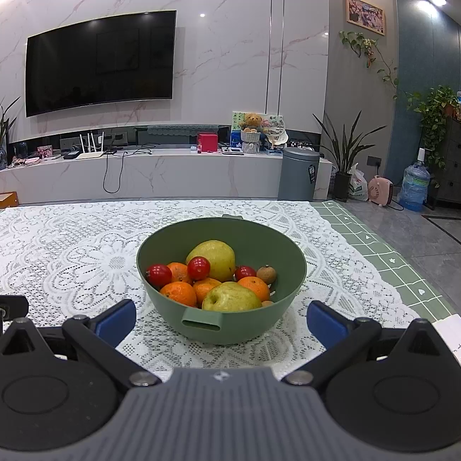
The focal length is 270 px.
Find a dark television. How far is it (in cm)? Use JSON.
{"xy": [115, 58], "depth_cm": 145.5}
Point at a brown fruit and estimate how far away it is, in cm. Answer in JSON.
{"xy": [266, 272], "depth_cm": 35.0}
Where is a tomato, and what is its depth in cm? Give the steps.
Location: (199, 266)
Edge pixels: (187, 268), (210, 268)
Span in pixels = 210 - 187 = 23 px
Real span ~ 2.8 cm
Distance = focal length * real span / span in pixels = 270 * 2.8 / 23 = 32.9 cm
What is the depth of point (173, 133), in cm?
190.6
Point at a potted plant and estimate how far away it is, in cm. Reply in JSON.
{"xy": [345, 153], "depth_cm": 187.0}
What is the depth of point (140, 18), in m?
1.324
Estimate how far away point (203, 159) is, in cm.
174.0
